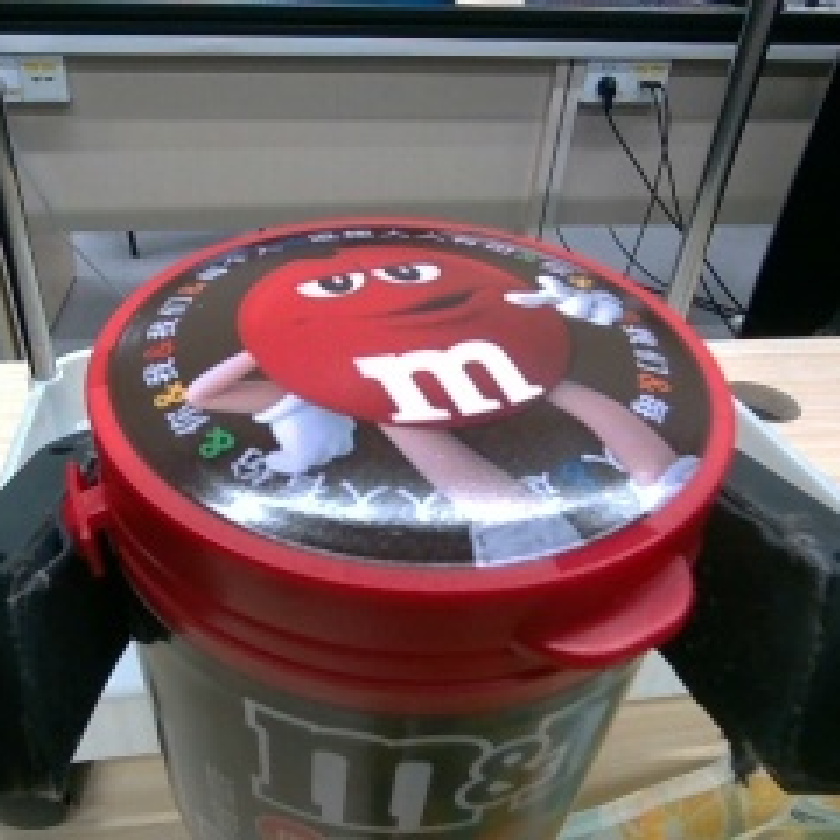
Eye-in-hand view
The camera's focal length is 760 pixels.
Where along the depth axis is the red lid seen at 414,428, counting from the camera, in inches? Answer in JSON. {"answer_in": 2.7}
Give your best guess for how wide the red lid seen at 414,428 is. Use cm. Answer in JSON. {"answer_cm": 5.6}
